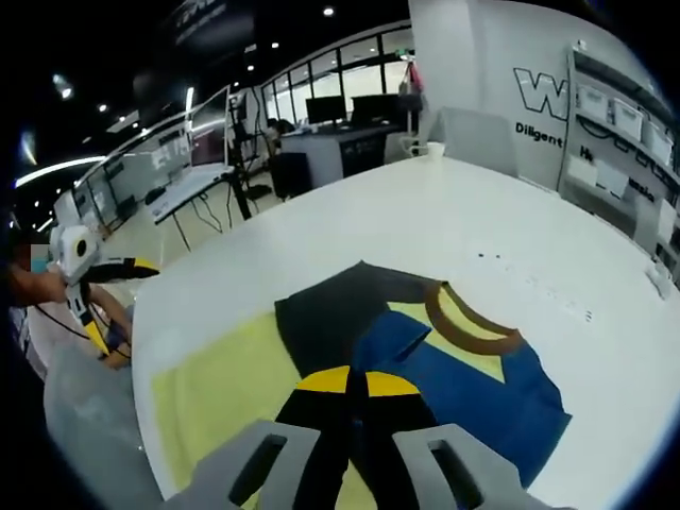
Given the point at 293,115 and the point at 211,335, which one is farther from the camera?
the point at 293,115

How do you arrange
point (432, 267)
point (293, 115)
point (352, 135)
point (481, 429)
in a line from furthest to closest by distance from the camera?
point (293, 115)
point (352, 135)
point (432, 267)
point (481, 429)

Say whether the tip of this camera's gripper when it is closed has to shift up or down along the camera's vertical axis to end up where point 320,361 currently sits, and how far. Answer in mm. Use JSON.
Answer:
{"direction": "down", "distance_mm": 47}

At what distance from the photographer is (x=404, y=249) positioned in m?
0.365

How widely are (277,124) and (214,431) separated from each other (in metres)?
5.191

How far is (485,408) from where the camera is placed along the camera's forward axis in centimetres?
15.5

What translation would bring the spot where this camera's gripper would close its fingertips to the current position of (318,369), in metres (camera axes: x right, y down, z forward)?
(-0.048, 0.053, 0.087)

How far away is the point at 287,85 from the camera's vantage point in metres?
4.062

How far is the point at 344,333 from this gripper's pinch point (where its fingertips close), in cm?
12.2

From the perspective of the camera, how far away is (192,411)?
6.64 inches

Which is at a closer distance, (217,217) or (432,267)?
(432,267)

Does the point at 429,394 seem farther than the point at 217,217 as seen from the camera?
No

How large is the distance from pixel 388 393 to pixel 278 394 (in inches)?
6.50

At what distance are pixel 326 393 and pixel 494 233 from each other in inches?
17.06

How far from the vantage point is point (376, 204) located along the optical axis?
505 mm

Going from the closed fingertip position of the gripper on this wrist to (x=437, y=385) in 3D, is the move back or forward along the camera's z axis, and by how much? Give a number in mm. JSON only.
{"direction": "forward", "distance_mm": 56}

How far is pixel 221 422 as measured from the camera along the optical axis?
165 mm

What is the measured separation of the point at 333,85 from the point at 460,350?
4.892 m

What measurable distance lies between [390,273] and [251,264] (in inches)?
9.62

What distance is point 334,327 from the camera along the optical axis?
25.1 centimetres

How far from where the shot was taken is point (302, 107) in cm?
429.6

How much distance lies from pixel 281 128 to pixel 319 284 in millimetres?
4936

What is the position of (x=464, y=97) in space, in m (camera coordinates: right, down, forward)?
(1.137, -1.714, 1.598)

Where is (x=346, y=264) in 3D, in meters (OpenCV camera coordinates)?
(-0.010, -0.002, 0.350)

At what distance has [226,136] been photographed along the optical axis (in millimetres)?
444

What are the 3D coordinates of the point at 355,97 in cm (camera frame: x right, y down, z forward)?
(3.8, -279.0, 296.9)

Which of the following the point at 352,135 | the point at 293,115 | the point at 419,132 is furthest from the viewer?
the point at 293,115
